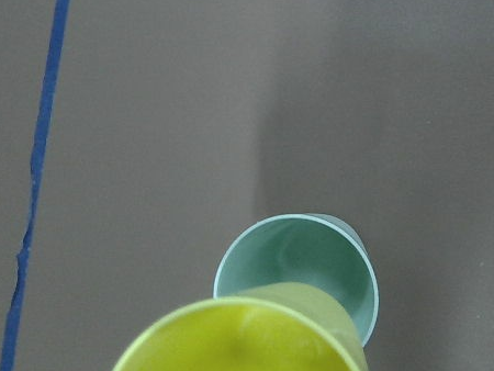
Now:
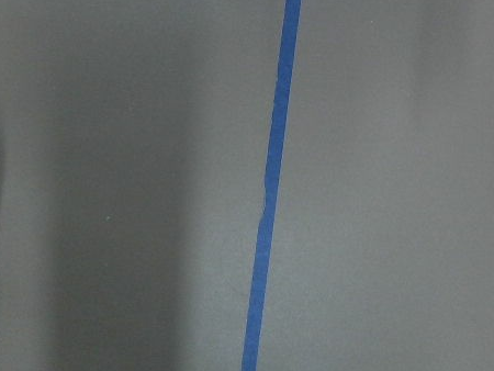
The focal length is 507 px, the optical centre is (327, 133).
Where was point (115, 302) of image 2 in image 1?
[489, 360]
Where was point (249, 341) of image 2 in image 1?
out of view
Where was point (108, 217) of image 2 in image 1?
[483, 263]
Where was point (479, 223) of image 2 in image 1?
out of view
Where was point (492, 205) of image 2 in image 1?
out of view
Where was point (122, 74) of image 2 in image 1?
out of view
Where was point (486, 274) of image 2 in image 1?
out of view
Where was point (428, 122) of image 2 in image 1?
out of view
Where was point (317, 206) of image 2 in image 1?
out of view
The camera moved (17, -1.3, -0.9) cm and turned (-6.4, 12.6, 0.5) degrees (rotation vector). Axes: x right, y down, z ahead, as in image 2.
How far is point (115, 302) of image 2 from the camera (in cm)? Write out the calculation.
Match in image 1: (489, 360)
Lens distortion: small
With the camera's turn undone = (489, 360) rotated by (6.4, -12.6, -0.5) degrees = (370, 286)
Shift in x = 370 - 115 = 255 px
Pixels from centre = 370 - 327 = 43 px
Depth = (focal length · move right - pixels from centre · move ahead) / shift = (507 · 17 - 43 · (-0.9)) / 255 = (8619 - (-38.7)) / 255 = 8657.7 / 255 = 34.0 cm
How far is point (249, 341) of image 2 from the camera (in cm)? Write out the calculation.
Match in image 1: out of view, so can't triangulate
Depth ≈ 35.0 cm
